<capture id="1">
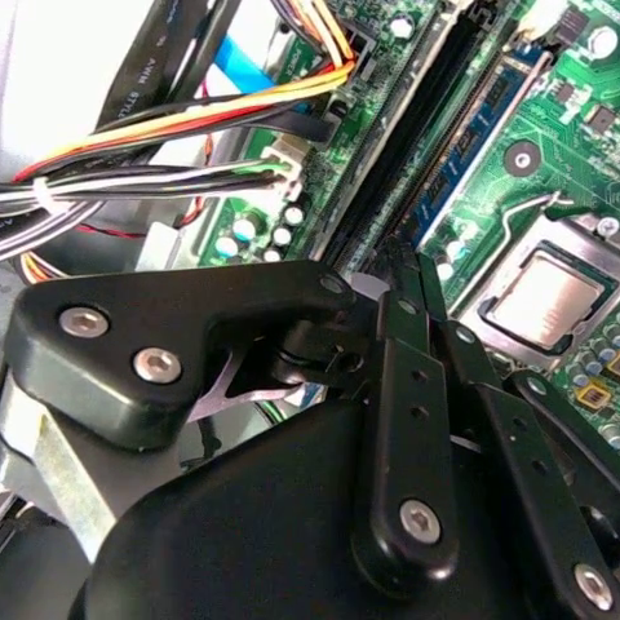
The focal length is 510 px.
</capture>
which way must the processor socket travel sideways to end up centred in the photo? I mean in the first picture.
left
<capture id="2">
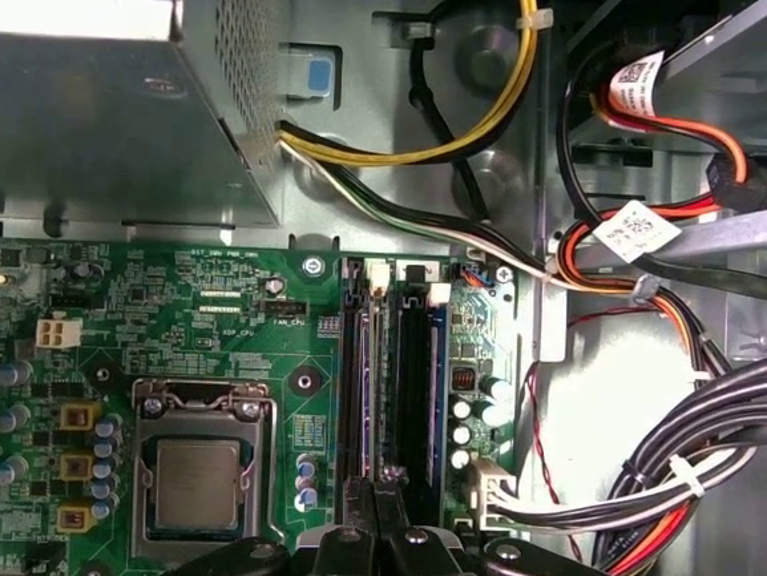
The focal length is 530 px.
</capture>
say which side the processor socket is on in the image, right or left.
left
